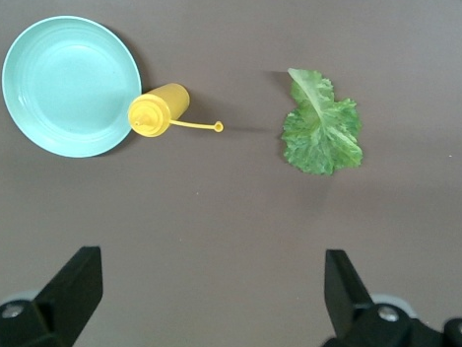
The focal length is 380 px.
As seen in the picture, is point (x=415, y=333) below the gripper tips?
Yes.

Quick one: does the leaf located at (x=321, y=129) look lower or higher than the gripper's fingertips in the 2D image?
The leaf located at (x=321, y=129) is higher in the 2D image.

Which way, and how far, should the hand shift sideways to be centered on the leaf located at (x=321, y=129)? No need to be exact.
The horizontal offset in the image from the tool tip to the leaf located at (x=321, y=129) is 0.13 meters to the right.

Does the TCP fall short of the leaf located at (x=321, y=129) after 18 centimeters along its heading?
Yes.

